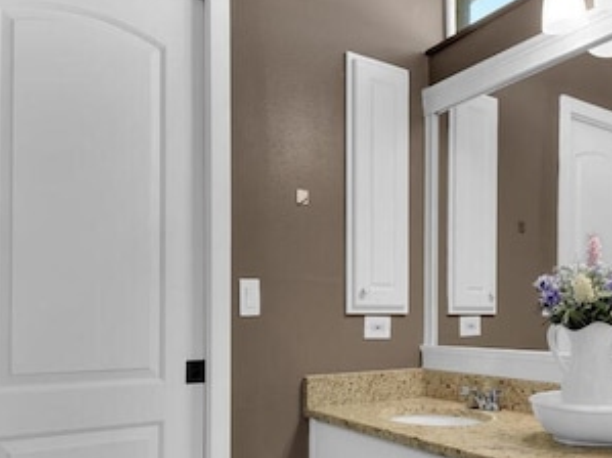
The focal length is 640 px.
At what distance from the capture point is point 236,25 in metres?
2.24

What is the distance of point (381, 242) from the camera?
2379 mm

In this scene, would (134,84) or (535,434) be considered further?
(134,84)

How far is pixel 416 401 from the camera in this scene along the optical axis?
2.28 meters

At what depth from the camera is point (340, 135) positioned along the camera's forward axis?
2368 mm

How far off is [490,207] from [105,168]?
1.28m

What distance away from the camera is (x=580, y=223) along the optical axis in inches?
75.8

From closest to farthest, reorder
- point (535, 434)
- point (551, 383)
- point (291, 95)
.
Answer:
point (535, 434)
point (551, 383)
point (291, 95)

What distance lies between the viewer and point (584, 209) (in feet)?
6.29

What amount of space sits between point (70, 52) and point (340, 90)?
33.8 inches

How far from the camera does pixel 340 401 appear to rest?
2.23 m

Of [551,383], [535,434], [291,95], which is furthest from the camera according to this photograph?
[291,95]

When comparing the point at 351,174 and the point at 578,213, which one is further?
the point at 351,174

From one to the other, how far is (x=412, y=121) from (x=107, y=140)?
110 centimetres

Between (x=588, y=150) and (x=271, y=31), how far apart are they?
112cm

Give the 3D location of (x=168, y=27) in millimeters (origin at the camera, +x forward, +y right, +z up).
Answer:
(2173, -394, 603)

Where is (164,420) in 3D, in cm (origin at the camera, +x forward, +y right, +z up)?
(201, -42, -59)

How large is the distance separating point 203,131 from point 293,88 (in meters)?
0.36

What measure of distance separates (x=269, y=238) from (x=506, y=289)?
0.84 meters

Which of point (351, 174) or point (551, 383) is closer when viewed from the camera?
point (551, 383)

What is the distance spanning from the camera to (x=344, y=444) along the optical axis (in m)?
1.96

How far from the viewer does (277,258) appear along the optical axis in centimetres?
220

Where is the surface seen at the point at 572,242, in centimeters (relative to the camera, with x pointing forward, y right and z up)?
(195, 86, -4)
